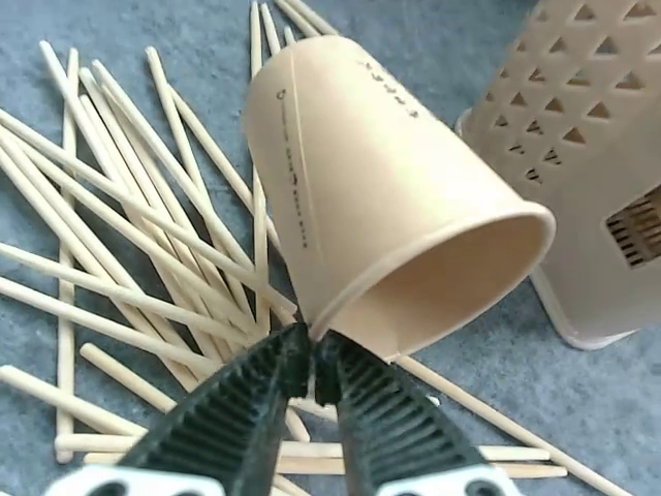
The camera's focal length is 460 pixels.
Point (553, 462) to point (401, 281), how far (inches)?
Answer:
4.7
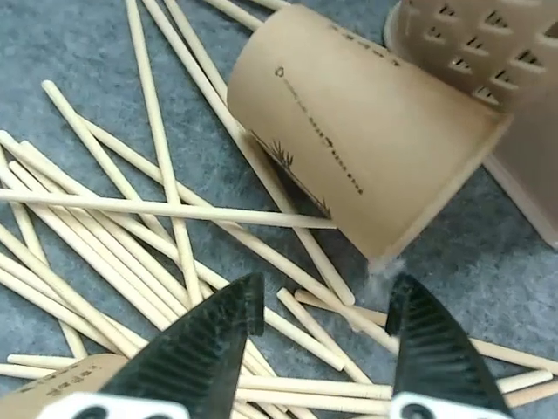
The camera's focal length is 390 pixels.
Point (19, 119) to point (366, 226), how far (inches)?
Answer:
7.2
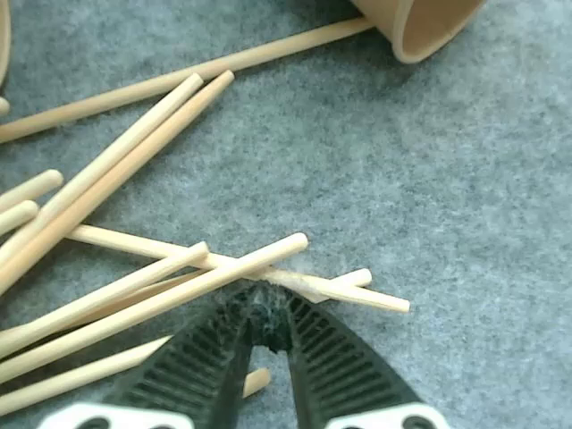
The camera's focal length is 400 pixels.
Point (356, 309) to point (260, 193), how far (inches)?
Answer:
2.1
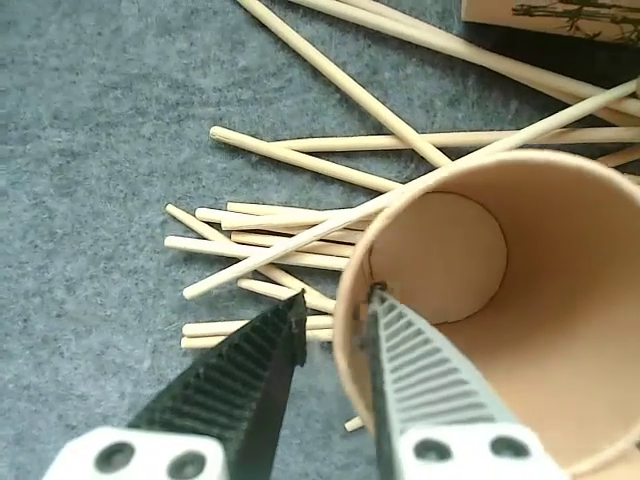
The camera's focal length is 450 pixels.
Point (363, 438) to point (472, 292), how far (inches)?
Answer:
3.1
